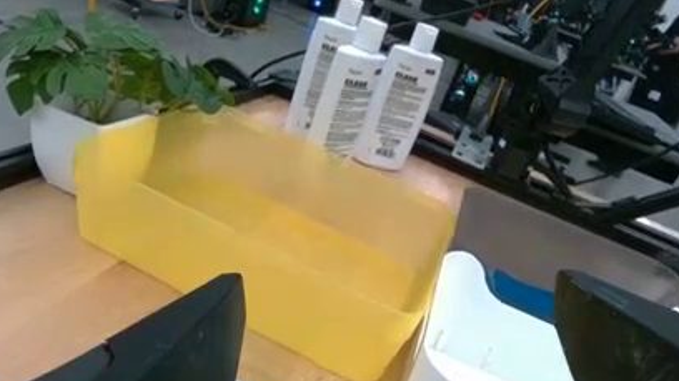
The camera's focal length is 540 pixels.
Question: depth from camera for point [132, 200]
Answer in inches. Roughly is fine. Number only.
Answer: 13

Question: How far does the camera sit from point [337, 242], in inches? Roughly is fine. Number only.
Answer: 19

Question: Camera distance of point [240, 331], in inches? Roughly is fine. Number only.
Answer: 4

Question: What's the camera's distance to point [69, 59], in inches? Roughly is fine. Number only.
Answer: 14

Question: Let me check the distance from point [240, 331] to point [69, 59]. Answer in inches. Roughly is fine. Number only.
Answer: 13

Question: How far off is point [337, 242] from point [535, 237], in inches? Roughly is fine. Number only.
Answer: 11

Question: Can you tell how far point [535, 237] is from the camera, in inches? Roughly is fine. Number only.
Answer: 25

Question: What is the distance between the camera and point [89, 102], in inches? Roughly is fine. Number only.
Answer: 15

